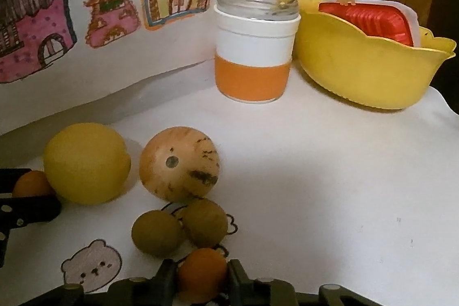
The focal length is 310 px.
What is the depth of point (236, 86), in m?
0.292
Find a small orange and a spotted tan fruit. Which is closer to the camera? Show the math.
Small orange: at (203, 271), depth ≈ 13.1 cm
Spotted tan fruit: at (180, 162), depth ≈ 18.5 cm
Compare the depths: 13.1 < 18.5
Closer: small orange
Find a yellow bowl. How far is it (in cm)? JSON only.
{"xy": [379, 73], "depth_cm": 24.2}
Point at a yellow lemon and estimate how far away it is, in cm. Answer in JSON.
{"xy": [86, 159], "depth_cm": 17.6}
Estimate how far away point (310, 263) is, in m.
0.178
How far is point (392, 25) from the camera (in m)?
0.218
